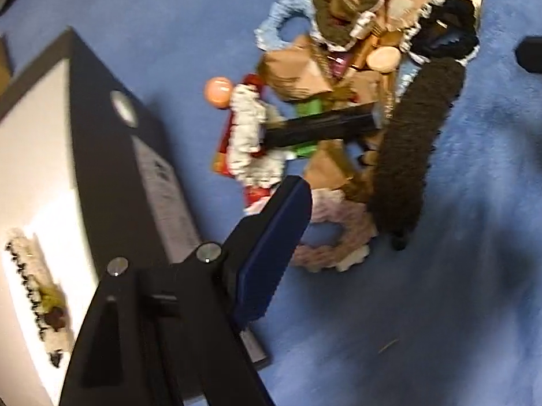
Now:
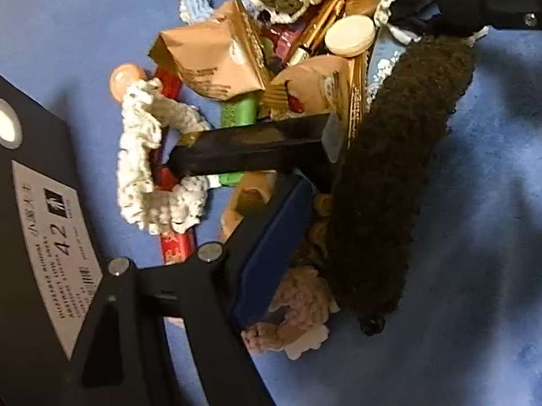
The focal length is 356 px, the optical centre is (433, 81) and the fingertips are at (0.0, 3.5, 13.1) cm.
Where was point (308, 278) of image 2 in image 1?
[359, 209]
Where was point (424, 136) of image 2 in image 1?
[432, 121]
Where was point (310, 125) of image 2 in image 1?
[362, 110]
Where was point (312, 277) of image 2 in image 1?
[361, 209]
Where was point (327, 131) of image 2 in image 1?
[375, 111]
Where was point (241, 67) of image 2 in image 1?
[316, 77]
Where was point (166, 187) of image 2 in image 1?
[257, 156]
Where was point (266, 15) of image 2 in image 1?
[324, 46]
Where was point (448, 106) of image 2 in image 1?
[447, 100]
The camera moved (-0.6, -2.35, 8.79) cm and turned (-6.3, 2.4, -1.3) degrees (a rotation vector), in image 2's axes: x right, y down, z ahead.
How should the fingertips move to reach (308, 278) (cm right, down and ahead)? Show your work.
Match in image 1: (359, 209)
Lens distortion: too large to triangulate
Depth ~ 11.4 cm
Right of the camera ~ -4.7 cm
Down from the camera ~ 7.5 cm
From the fingertips = (right, down, depth) - fingertips = (-4.7, 7.5, 11.4) - (0.0, 3.5, 13.1) = (-4.7, 4.0, -1.7) cm
Between the fingers? no
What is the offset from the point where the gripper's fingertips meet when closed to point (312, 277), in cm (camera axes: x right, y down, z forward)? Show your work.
Match in image 1: (361, 209)
Lens distortion: too large to triangulate
Depth ~ 11.5 cm
Right of the camera ~ -4.6 cm
Down from the camera ~ 7.5 cm
From the fingertips = (right, down, depth) - fingertips = (-4.6, 7.5, 11.5) - (0.0, 3.5, 13.1) = (-4.6, 4.0, -1.6) cm
Between the fingers? no
